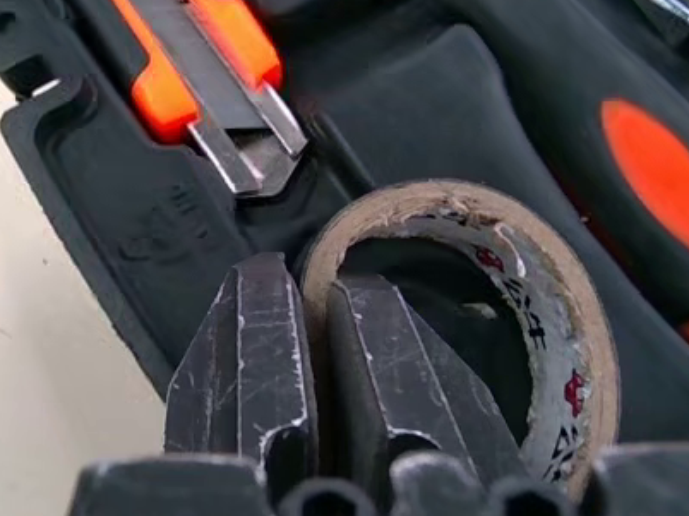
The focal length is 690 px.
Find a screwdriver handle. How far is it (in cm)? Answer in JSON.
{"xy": [640, 163], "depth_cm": 11.8}
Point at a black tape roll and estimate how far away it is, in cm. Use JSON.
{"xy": [552, 318], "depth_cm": 9.6}
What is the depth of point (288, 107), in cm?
13.7
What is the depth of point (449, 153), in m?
0.122
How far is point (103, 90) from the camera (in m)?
0.127
